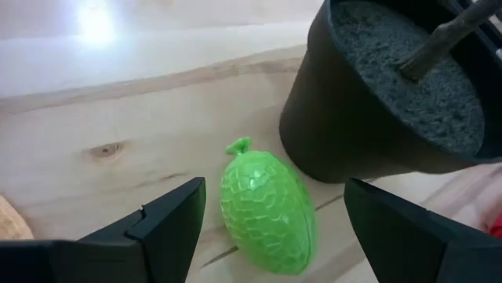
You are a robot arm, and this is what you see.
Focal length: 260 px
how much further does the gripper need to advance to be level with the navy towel There isn't a navy towel in this view.
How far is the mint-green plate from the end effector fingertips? No mint-green plate in view, so I can't say.
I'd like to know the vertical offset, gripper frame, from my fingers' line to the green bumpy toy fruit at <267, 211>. The green bumpy toy fruit at <267, 211> is 1.7cm down.
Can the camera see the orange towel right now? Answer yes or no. No.
